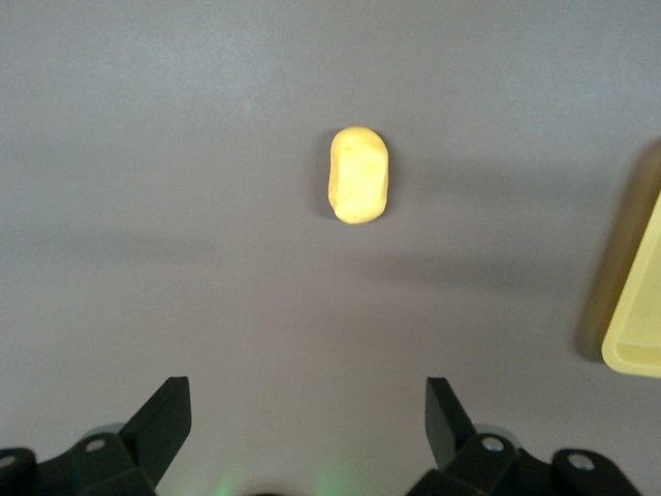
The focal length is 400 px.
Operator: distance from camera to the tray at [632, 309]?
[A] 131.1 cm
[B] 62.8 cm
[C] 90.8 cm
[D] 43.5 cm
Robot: [D] 43.5 cm
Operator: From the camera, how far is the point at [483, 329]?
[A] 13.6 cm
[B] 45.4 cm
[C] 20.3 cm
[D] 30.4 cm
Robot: [B] 45.4 cm
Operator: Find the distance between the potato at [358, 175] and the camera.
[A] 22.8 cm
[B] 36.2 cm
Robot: [B] 36.2 cm
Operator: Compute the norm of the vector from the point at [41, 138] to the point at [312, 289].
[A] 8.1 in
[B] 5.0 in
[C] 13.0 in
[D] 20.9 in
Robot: [C] 13.0 in
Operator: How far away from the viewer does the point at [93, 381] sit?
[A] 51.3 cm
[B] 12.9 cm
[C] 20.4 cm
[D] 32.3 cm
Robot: [A] 51.3 cm
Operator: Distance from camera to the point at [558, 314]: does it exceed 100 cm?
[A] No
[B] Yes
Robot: [A] No
